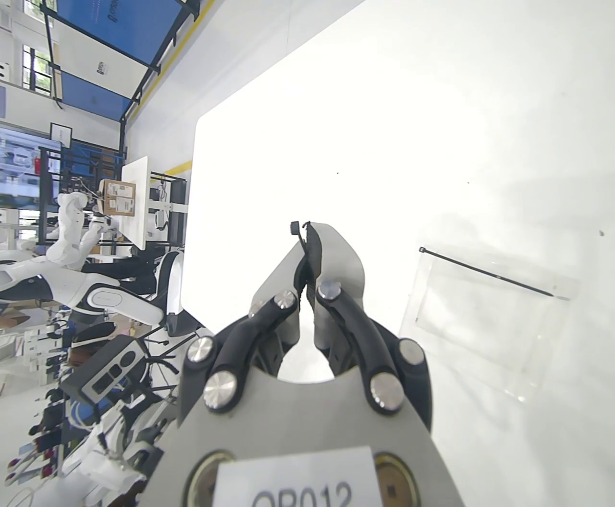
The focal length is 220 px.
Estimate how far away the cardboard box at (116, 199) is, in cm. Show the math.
Actual size ≈ 23.0 cm
Opposite edges: (116, 215), (117, 180)
Size in pixels = √((117 - 116)² + (215 - 180)²) = 35 px
Depth = focal length · actual size / size in pixels = 220 · 23.0 / 35 = 144.6 cm
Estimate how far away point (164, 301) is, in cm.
182.3
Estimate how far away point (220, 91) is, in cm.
188.6
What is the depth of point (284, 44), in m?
1.354
